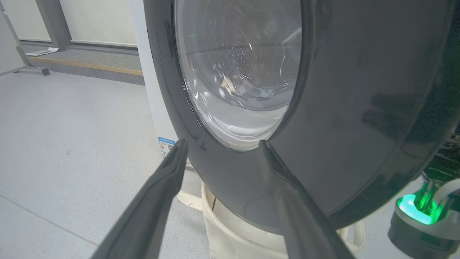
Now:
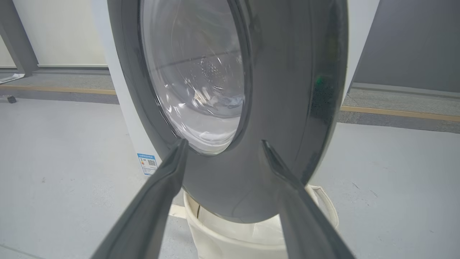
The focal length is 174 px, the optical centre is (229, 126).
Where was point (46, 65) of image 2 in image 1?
[79, 41]
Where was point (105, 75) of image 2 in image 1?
[134, 55]
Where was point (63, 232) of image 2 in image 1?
[82, 204]
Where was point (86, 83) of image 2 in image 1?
[114, 61]
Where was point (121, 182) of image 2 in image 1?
[140, 162]
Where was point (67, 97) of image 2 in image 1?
[96, 74]
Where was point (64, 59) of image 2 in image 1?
[95, 36]
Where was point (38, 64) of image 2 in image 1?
[72, 40]
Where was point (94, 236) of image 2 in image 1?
[110, 211]
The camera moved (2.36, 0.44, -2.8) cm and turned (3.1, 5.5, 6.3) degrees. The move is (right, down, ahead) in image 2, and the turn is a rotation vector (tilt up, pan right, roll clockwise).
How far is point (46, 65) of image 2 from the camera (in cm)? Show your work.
Match in image 1: (79, 41)
Lens distortion: too large to triangulate
Estimated depth ≈ 141.2 cm
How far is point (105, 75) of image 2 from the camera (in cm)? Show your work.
Match in image 1: (134, 55)
Lens distortion: small
Corrected for the turn = (134, 55) rotated by (-3.1, -5.5, -6.3) degrees = (106, 74)
Disparity in x = 106 - 105 = 1 px, too small to triangulate
Estimated depth ≈ 137.3 cm
